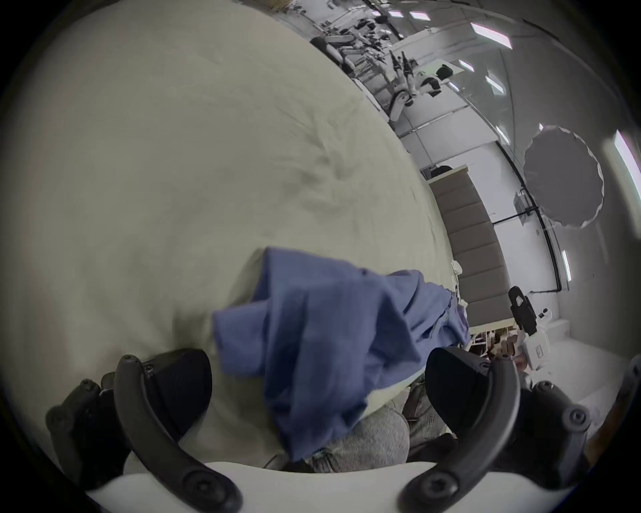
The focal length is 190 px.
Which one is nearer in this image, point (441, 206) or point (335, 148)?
point (335, 148)

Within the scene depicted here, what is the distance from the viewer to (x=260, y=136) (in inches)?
4.87

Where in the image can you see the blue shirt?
[333,350]

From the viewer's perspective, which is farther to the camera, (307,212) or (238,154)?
(307,212)

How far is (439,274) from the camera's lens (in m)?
0.507

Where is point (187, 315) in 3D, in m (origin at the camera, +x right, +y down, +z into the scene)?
(-0.059, 0.026, 0.068)

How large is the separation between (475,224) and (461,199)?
0.725 ft

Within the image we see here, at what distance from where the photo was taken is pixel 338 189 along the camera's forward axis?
18.4 centimetres

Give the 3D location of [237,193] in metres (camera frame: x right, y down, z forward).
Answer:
(-0.049, -0.037, 0.100)

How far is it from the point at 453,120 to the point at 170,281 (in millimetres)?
3831

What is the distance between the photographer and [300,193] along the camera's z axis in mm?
142

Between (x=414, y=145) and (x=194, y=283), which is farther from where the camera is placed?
(x=414, y=145)

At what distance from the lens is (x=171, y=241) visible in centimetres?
7.0

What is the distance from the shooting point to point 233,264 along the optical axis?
91 millimetres

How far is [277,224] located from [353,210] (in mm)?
102

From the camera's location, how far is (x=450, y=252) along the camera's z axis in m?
0.995

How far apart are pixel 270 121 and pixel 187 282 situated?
14.8cm

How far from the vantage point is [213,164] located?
9.2cm
